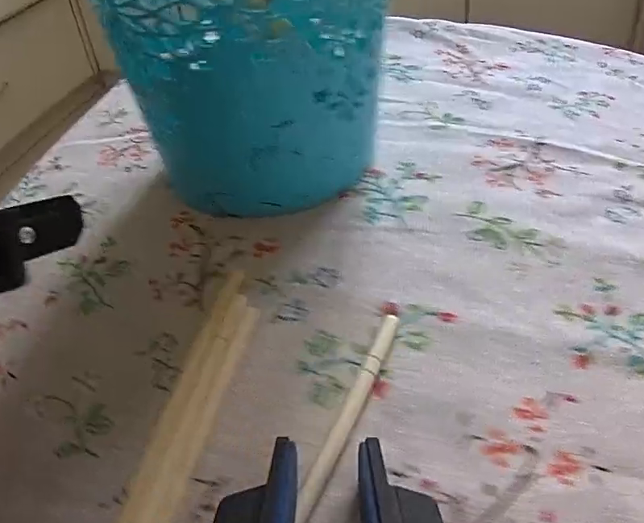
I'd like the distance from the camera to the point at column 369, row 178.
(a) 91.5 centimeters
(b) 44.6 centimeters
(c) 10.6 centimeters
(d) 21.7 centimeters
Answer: d
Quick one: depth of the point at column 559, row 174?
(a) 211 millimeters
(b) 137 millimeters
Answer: a
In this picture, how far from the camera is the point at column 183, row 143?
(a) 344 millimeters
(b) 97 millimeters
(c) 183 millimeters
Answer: c
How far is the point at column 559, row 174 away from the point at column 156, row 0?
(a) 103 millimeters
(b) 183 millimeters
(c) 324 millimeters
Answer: b
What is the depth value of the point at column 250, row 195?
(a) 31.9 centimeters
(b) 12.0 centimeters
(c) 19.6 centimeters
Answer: c
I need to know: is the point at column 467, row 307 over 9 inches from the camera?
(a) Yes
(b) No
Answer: b
